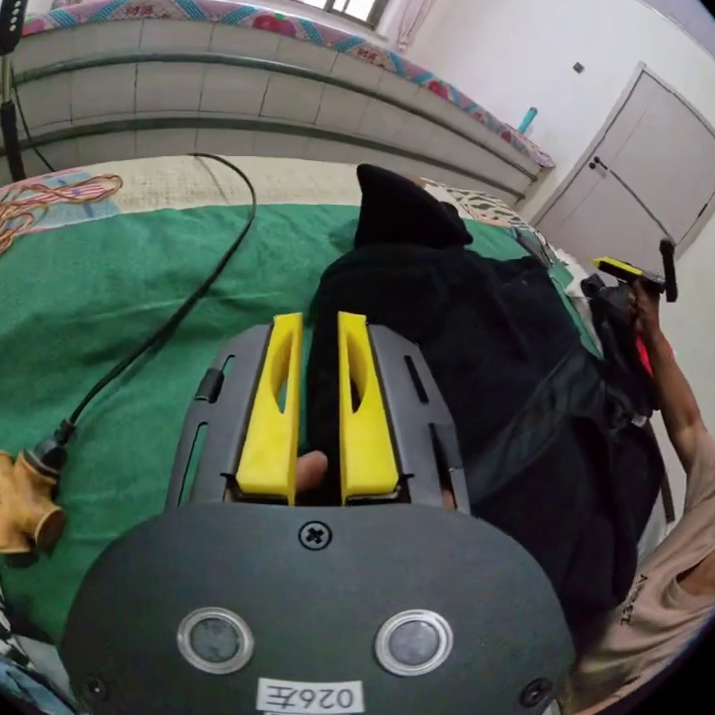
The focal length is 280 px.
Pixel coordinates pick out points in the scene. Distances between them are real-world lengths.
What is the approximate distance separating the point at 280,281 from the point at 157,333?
16.0 centimetres

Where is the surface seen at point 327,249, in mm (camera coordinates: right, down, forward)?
(-42, -158, 387)

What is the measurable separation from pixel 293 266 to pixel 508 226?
0.926 meters

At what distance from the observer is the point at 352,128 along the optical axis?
40.40 inches

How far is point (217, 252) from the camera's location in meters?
0.292

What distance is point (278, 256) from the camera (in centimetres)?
34.0

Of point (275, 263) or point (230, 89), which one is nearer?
point (275, 263)

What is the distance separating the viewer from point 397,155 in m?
1.292

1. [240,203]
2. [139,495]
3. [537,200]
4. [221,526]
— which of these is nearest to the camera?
[221,526]

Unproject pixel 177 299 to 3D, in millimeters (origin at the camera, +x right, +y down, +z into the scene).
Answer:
(-190, -59, 251)

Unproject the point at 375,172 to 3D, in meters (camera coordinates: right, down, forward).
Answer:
(0.029, -0.243, 0.319)

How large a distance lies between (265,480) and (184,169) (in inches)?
22.52

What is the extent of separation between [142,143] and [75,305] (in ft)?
3.240

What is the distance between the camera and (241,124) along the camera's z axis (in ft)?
2.569

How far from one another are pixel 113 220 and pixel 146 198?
88 mm

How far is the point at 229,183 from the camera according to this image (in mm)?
399

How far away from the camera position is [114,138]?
53.9cm

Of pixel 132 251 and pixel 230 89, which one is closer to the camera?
pixel 132 251

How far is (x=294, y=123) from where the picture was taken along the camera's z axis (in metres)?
0.884

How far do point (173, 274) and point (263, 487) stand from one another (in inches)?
11.32

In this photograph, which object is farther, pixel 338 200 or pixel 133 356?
pixel 338 200

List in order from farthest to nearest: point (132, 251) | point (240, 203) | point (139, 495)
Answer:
point (240, 203) > point (132, 251) > point (139, 495)

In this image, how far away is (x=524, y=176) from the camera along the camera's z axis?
2.027 m
